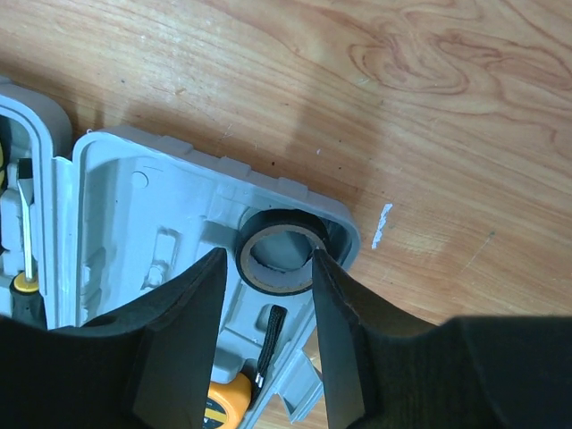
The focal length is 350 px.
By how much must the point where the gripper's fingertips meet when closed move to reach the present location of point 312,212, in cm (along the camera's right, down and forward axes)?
(1.8, -2.0, -1.2)

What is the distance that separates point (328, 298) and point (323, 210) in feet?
0.15

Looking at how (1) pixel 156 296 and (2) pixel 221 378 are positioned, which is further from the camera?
(2) pixel 221 378

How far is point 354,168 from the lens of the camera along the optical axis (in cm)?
15.0

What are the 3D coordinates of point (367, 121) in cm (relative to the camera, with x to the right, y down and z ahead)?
(3.4, -3.7, 13.9)

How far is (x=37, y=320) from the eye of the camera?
0.19 metres

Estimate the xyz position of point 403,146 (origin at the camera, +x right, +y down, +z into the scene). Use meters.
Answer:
(0.050, -0.027, 0.143)

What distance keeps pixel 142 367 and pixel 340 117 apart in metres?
0.11

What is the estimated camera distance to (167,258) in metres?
0.18

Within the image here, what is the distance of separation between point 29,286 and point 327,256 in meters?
0.16

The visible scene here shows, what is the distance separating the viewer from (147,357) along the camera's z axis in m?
0.06

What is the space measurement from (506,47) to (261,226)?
0.11 meters

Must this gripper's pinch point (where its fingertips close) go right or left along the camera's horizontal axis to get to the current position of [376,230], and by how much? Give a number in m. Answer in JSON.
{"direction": "right", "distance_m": 0.051}

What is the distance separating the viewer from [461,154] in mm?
142

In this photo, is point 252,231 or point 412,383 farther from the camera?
point 252,231

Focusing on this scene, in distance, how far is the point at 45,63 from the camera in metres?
0.14

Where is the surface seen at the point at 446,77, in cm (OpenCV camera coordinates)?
(6.0, -5.0, 12.8)

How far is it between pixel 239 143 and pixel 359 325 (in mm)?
102

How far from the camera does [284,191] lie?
137mm

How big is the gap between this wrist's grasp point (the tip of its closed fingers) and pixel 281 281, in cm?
2.0

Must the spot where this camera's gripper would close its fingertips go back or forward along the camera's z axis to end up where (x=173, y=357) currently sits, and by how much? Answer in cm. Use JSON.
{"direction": "back", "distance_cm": 7.0}

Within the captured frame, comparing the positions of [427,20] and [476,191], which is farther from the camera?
[476,191]

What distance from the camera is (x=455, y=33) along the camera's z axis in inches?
4.74

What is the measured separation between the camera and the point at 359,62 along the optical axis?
0.421ft

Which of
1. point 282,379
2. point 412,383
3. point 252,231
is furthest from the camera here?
point 282,379

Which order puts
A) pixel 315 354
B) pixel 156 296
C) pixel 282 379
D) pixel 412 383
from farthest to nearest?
pixel 315 354 > pixel 282 379 > pixel 156 296 > pixel 412 383

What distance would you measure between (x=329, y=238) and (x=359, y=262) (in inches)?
1.21
